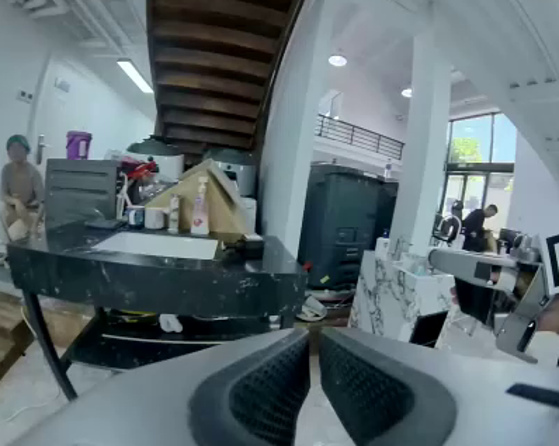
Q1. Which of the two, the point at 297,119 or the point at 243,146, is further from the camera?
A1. The point at 243,146.

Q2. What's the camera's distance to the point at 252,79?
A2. 6.7 feet.

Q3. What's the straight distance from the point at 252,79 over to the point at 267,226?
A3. 5.2 feet.

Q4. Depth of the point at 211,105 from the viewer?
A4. 7.4 feet.

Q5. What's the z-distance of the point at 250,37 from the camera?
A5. 5.3 feet.

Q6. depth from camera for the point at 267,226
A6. 6.6 feet.

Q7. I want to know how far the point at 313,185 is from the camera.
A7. 5.0 feet.

